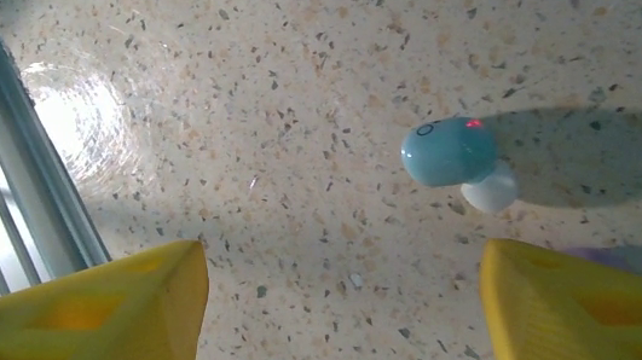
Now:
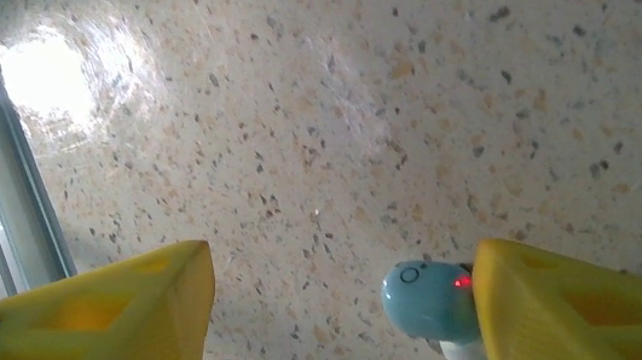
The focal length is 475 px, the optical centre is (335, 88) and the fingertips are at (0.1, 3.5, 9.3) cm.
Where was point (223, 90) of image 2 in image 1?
[233, 21]
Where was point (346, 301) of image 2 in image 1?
[369, 190]
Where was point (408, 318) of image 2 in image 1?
[429, 167]
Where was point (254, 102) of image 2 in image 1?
[263, 24]
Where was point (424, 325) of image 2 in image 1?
[446, 169]
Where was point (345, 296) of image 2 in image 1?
[367, 186]
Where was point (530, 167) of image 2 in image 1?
[518, 14]
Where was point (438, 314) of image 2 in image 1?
[456, 155]
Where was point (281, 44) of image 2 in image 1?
out of view
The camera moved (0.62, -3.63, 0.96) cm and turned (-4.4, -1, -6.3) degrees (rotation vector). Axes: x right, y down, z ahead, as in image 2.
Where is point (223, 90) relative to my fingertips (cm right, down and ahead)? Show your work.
In image 1: (233, 21)
Lens distortion: small
With the camera's turn undone = (233, 21) rotated by (4.4, 1, 6.3) degrees = (250, -27)
Shift in y = -27 - 90 = -117 px
Pixels from centre = -27 - 88 = -115 px
Depth = (focal length × move down - pixels from centre × move ahead) / shift = (475 × (-3.63) - (-115) × 0.96) / (-117) = (-1724.25 - (-110.4)) / (-117) = -1613.85 / (-117) = 13.8 cm
Right of the camera = (x - centre x) × depth / focal length = (223 - 335) × 13.8 / 475 = -3.3 cm
Down from the camera = (y - centre y) × depth / focal length = (90 - 88) × 13.8 / 475 = 0.1 cm
Offset = (right, down, depth) - fingertips = (-3.3, 0.1, 13.8) - (0.1, 3.5, 9.3) = (-3.4, -3.4, 4.5) cm
Between the fingers? no
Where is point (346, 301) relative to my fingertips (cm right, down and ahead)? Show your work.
In image 1: (369, 190)
Lens distortion: small
With the camera's turn undone = (369, 190) rotated by (4.4, 1, 6.3) degrees = (368, 156)
Shift in y = 156 - 301 = -145 px
Pixels from centre = 156 - 88 = 68 px
Depth = (focal length × move down - pixels from centre × move ahead) / shift = (475 × (-3.63) - 68 × 0.96) / (-145) = (-1724.25 - 65.28) / (-145) = -1789.53 / (-145) = 12.3 cm
Right of the camera = (x - centre x) × depth / focal length = (346 - 335) × 12.3 / 475 = 0.3 cm
Down from the camera = (y - centre y) × depth / focal length = (301 - 88) × 12.3 / 475 = 5.5 cm
Offset = (right, down, depth) - fingertips = (0.3, 5.5, 12.3) - (0.1, 3.5, 9.3) = (0.2, 2.0, 3.0) cm
Between the fingers? no
